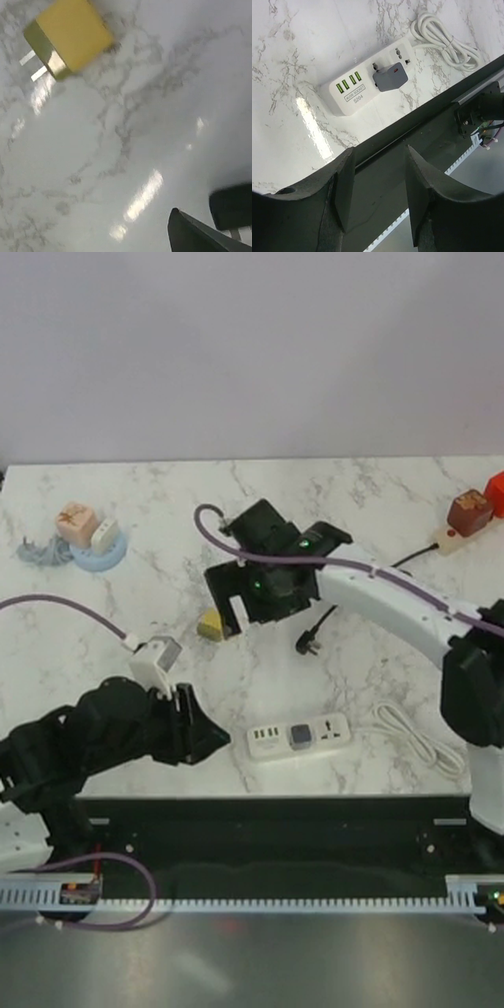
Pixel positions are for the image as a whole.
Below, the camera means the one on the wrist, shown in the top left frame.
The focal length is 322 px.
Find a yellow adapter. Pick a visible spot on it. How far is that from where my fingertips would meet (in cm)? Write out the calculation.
Where the fingertips would meet: at (77, 219), depth ≈ 14.9 cm
Yellow adapter: at (69, 41), depth ≈ 19.9 cm
Ahead = object depth - fingertip depth = 19.9 - 14.9 = 5.0 cm
Right of the fingertips ≈ -0.6 cm
Down from the fingertips ≈ -10.4 cm
Straight-line distance = √(ahead² + right² + down²) = √(5.0² + (-0.6)² + (-10.4)²) = 11.6 cm
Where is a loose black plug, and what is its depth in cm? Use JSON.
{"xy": [239, 209], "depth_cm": 21.0}
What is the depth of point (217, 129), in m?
0.226
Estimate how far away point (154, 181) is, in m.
0.251
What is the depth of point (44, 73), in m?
0.237
